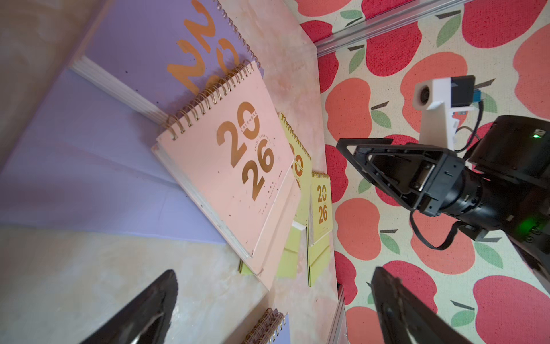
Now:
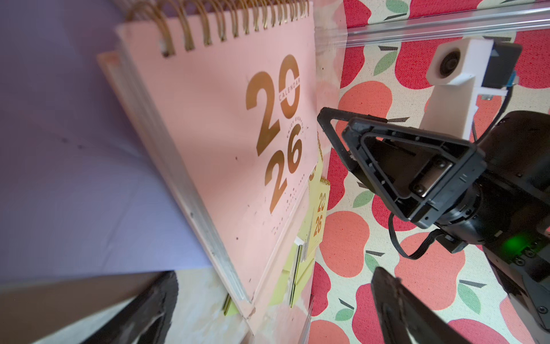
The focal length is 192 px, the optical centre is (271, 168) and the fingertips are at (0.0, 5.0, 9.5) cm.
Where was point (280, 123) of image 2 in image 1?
[246, 144]
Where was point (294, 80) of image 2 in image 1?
[251, 114]
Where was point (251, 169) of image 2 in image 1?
[230, 176]
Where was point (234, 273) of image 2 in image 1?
[234, 237]
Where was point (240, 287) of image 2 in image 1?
[242, 247]
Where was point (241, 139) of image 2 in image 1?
[219, 162]
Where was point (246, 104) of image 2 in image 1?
[217, 143]
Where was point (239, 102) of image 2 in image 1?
[213, 143]
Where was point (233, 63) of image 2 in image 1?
[206, 126]
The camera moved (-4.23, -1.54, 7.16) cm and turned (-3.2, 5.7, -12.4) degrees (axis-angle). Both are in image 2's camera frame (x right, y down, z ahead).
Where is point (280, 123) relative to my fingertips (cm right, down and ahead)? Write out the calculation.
Same point in image 1: (246, 144)
Lens distortion: small
With the camera's turn undone = (246, 144) rotated by (3.2, -5.7, 12.4) degrees = (233, 126)
Parallax in x = 233 - 280 = -47 px
Pixels from centre = 233 - 271 = -38 px
Depth = (focal length * move right - pixels from centre * move ahead) / parallax = (192 * (-4.23) - (-38) * 7.16) / (-47) = (-812.16 - (-272.08)) / (-47) = -540.08 / (-47) = 11.5 cm
Right of the camera ~ 0.6 cm
Down from the camera ~ -2.5 cm
Offset = (right, down, depth) - fingertips = (0.6, -2.5, 11.5) - (0.0, 5.0, 9.5) = (0.6, -7.5, 2.0) cm
Between the fingers? no
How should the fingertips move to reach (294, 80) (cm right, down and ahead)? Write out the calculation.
Same point in image 1: (251, 114)
Lens distortion: small
With the camera's turn undone = (251, 114) rotated by (3.2, -5.7, 12.4) degrees = (245, 96)
Parallax in x = 245 - 294 = -49 px
Pixels from centre = 245 - 271 = -26 px
Depth = (focal length * move right - pixels from centre * move ahead) / parallax = (192 * (-4.23) - (-26) * 7.16) / (-49) = (-812.16 - (-186.16)) / (-49) = -626 / (-49) = 12.8 cm
Right of the camera ~ 1.6 cm
Down from the camera ~ -5.5 cm
Offset = (right, down, depth) - fingertips = (1.6, -5.5, 12.8) - (0.0, 5.0, 9.5) = (1.6, -10.5, 3.3) cm
Between the fingers? no
